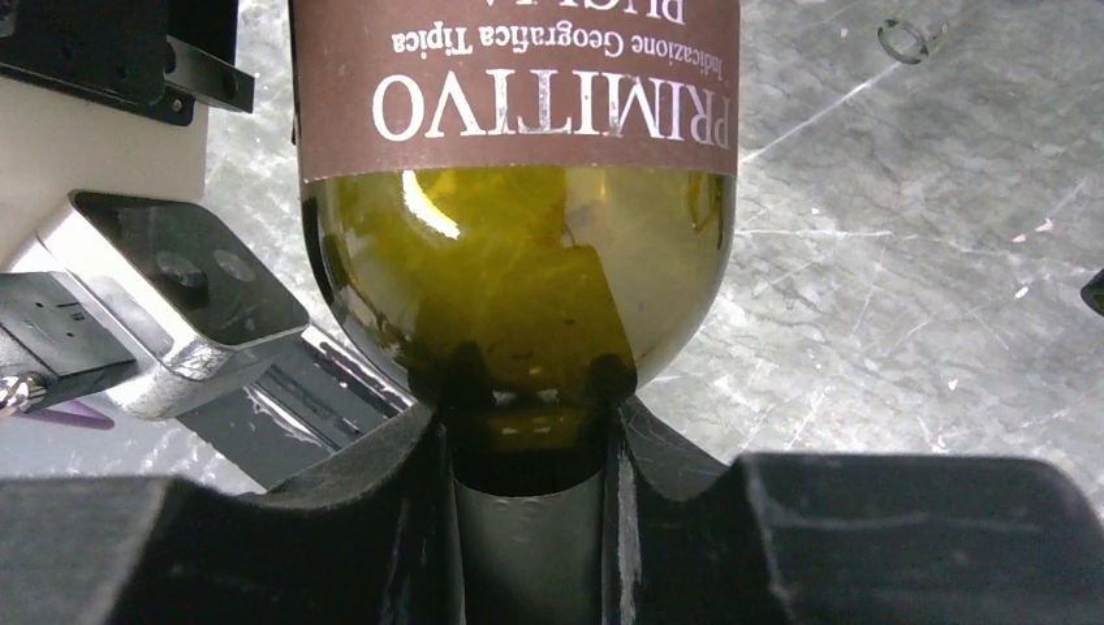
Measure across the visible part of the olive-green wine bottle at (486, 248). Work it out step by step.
Actual span ≈ 7.2 cm
Edges: (319, 248), (728, 248)
Apparent span = 728 - 319 = 409 px
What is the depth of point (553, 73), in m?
0.077
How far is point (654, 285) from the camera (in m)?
0.092
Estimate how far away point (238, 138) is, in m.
0.392
